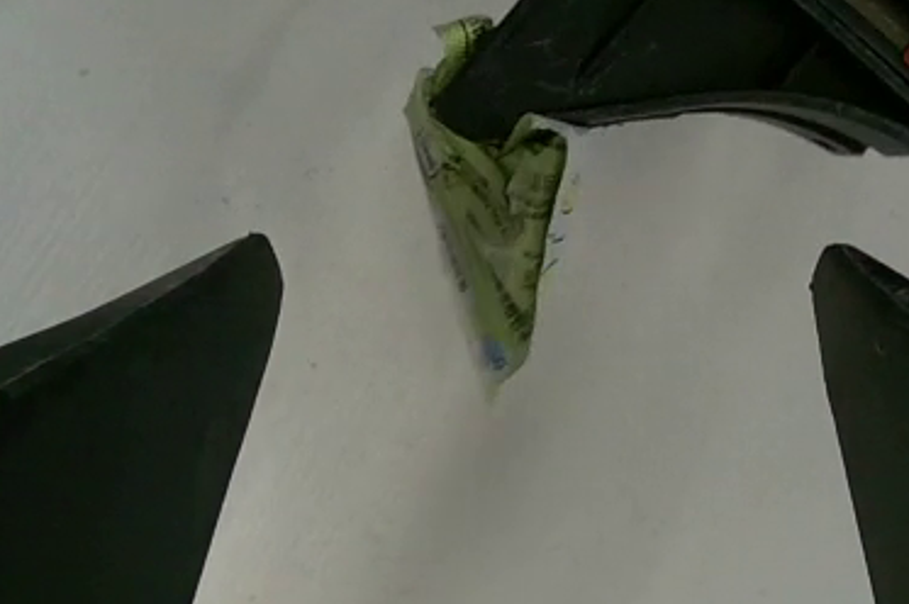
What is the fingertip distance to the green packet located at (503, 196)? Approx. 9.1 centimeters.
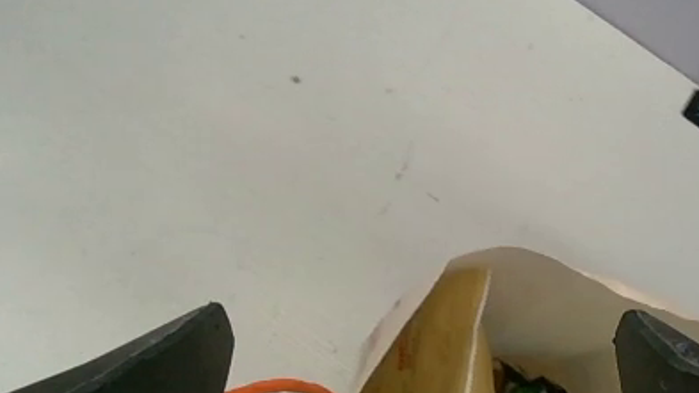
What is the fingertip distance to the bag located at (532, 310)? Approx. 16.5 centimeters.
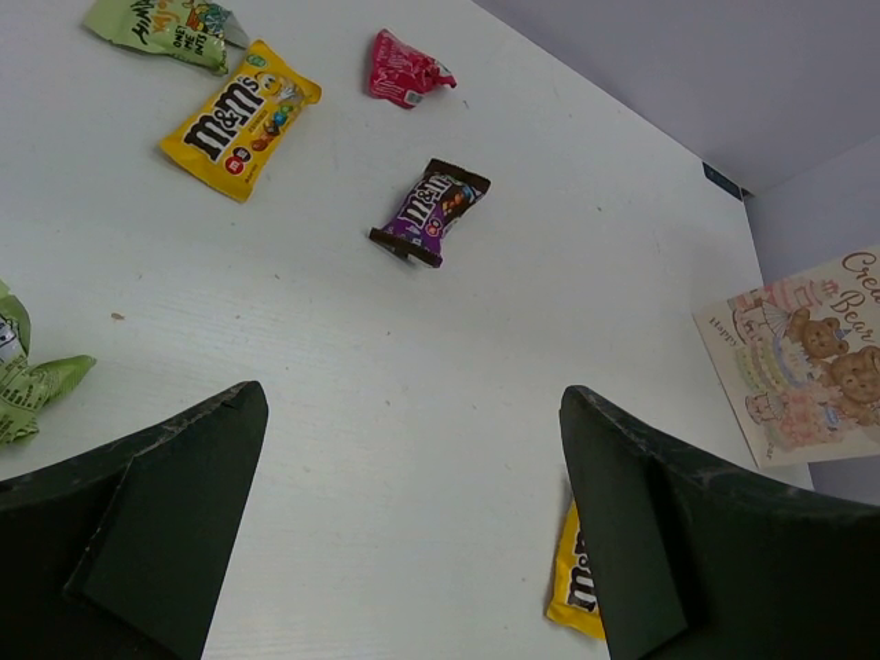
What is the fingertip distance to the green packet located at (29, 388)? Approx. 22.4 centimeters.
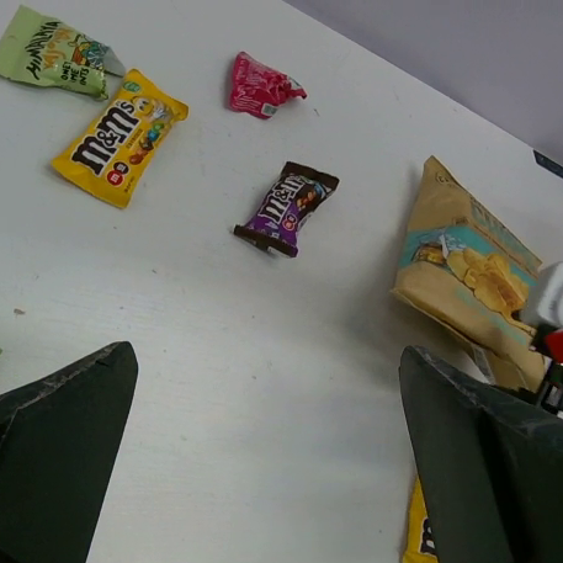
What is the fingertip distance to the green packet located at (41, 52)? Approx. 39.3 centimeters.
